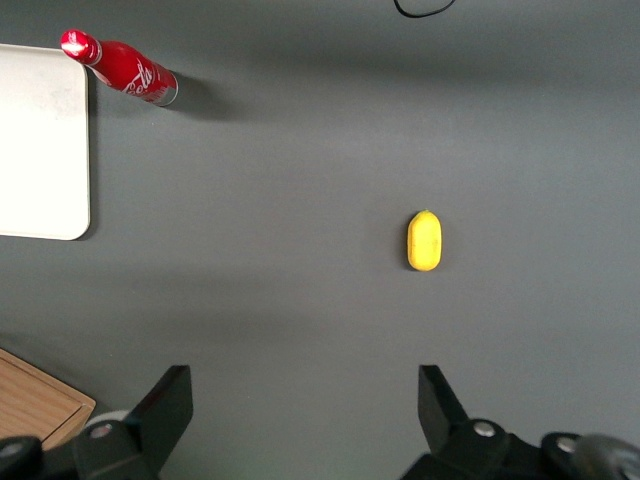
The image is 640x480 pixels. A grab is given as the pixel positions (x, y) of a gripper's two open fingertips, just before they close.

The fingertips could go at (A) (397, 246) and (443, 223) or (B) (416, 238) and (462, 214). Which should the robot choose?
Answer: A

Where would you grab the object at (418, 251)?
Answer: [[399, 239], [443, 239]]

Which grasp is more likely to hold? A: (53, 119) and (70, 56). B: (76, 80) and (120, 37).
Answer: B

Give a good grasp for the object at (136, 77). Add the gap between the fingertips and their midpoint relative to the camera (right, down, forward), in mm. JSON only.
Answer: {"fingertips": [[96, 78], [105, 34]], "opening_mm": 45, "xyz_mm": [-231, -189, 393]}

